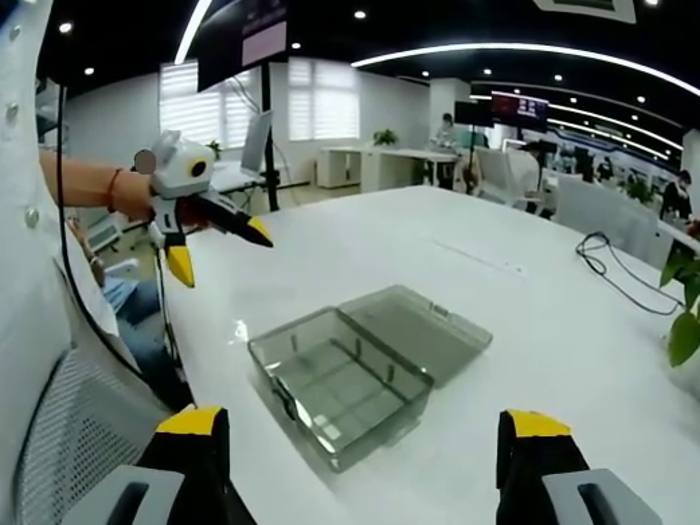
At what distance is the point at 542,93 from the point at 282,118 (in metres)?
5.319

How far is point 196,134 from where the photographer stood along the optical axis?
3953 mm

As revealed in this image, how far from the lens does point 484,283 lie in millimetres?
473

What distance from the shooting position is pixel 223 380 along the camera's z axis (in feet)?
0.939

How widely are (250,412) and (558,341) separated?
0.414 m

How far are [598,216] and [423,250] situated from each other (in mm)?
894

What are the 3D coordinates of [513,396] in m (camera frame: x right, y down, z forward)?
(0.180, 0.145, 0.249)

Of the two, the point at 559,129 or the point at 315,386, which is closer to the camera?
the point at 315,386

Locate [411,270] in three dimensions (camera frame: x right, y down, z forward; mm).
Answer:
(116, 14, 526)

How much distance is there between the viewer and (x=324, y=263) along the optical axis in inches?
21.84

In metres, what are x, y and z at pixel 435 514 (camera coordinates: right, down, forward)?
(0.065, 0.195, 0.148)

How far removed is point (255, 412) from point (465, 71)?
262.21 inches

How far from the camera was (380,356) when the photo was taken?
288 mm

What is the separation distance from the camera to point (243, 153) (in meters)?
1.078

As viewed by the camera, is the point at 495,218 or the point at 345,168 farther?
the point at 345,168

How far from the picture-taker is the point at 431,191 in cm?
123.9

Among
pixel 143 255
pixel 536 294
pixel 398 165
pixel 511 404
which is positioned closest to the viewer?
pixel 511 404

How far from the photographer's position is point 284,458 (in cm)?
20.3

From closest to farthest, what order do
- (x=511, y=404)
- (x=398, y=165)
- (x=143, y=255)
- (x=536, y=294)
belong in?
(x=511, y=404), (x=536, y=294), (x=143, y=255), (x=398, y=165)

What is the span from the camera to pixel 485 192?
2.054 m

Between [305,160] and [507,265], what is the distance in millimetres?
5127

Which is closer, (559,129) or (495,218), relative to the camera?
(495,218)

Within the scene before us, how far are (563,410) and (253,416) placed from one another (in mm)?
338
